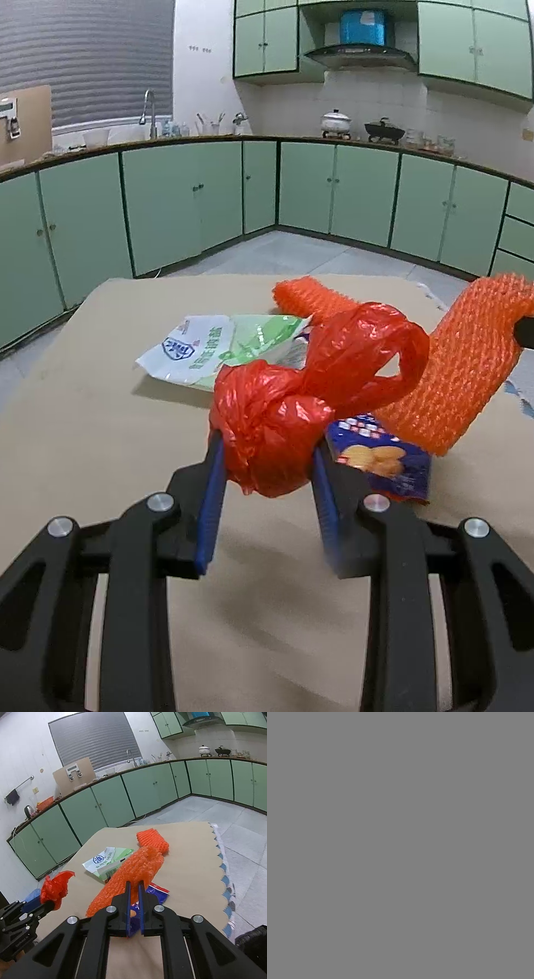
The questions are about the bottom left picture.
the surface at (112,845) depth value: 47.9 centimeters
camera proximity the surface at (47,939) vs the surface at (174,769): the surface at (47,939)
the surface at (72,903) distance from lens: 29.6 centimeters
